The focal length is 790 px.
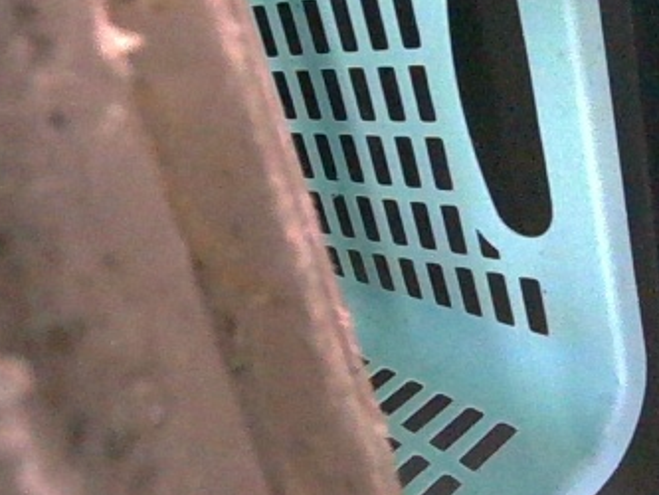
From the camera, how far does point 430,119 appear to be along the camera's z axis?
0.959 feet

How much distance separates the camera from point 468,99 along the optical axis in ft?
0.906

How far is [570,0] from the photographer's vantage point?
0.746 ft

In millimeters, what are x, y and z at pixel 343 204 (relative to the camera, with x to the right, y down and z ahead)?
(7, -19, 353)

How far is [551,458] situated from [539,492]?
0.015 meters

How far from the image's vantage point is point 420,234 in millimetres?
323

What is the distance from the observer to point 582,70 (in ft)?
0.770

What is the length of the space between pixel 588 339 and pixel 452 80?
0.106m

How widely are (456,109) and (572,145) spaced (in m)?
0.050

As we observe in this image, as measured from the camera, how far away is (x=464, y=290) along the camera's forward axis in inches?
12.55

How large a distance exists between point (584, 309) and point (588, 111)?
76 millimetres

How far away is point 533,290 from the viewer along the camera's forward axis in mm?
292

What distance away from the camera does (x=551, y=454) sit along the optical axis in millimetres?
284

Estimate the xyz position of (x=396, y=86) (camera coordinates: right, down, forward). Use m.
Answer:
(0.026, -0.061, 0.296)

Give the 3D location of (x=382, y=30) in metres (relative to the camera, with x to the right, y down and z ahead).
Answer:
(0.020, -0.081, 0.290)

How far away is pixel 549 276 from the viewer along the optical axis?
283mm
